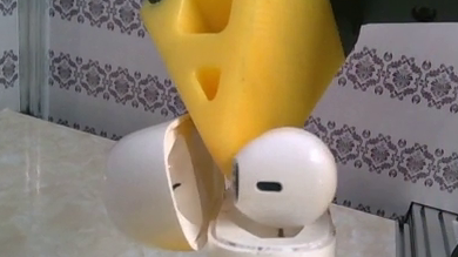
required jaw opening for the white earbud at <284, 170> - 1.5 cm
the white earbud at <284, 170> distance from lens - 6.6 cm
